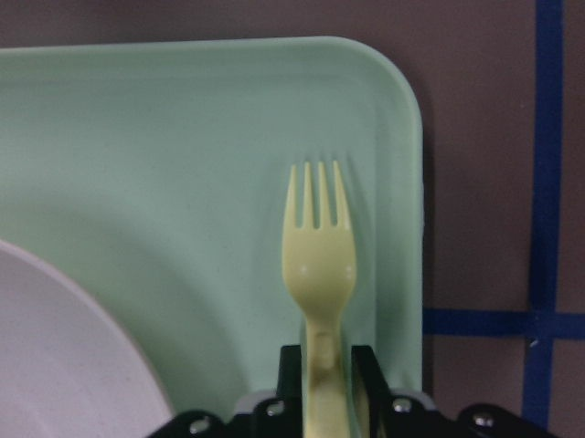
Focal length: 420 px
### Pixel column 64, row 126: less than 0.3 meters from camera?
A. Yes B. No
A

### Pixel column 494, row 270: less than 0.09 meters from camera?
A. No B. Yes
A

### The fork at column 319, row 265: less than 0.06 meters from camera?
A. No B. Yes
A

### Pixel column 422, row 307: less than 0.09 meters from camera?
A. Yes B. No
B

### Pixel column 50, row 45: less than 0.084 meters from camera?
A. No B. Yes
A

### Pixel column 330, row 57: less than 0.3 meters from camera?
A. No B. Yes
B

